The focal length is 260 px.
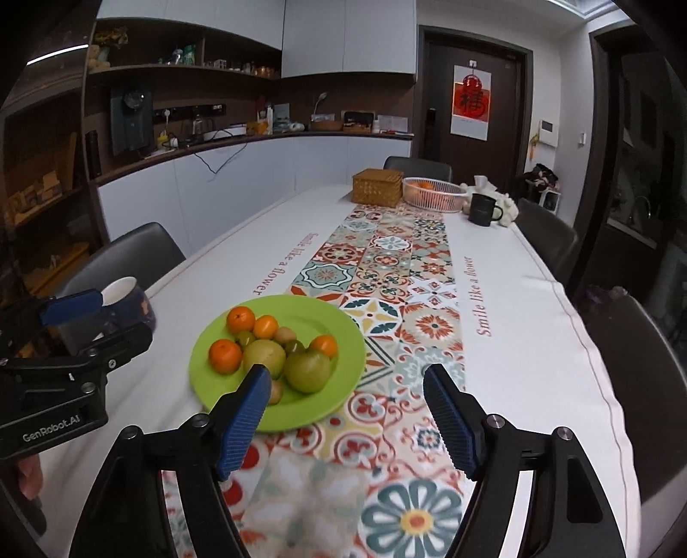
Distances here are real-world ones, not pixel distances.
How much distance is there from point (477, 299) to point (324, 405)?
339mm

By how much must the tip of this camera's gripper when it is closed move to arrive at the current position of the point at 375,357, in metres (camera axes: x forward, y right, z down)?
(0.203, 0.034, 0.042)

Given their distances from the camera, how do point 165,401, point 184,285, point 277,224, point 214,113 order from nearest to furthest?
point 165,401
point 184,285
point 277,224
point 214,113

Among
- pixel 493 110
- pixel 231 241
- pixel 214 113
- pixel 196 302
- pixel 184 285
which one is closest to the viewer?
pixel 196 302

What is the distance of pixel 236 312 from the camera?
33.0 centimetres

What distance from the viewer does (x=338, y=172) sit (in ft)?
6.16

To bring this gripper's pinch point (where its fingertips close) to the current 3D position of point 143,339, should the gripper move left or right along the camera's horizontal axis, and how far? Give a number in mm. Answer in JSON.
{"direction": "left", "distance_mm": 117}

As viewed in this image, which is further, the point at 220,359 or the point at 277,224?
the point at 277,224

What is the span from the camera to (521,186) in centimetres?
174.2

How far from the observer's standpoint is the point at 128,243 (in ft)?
1.45

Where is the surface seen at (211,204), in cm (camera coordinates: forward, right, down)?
(116.3, -68.9, -46.3)

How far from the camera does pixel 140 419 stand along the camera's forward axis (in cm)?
22.1

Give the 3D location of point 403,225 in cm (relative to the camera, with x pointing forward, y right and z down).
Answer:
(72.4, 15.8, -19.9)

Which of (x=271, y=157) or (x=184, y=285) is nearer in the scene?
(x=184, y=285)

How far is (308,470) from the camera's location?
20.9cm

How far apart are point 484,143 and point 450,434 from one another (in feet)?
8.18

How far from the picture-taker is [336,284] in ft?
1.53

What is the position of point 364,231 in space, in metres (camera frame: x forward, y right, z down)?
(0.671, 0.043, -0.164)

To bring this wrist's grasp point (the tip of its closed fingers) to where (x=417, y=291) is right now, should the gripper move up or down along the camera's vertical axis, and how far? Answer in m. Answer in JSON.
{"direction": "up", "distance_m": 0.044}

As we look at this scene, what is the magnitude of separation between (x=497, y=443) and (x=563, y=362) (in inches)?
15.40

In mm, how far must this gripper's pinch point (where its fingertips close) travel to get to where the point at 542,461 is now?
98

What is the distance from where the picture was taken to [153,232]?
1.644ft

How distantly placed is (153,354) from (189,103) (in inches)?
67.43

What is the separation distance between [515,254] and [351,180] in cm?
154.4

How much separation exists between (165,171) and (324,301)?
983mm

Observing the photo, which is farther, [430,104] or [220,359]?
[430,104]

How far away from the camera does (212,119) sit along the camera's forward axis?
4.175 ft
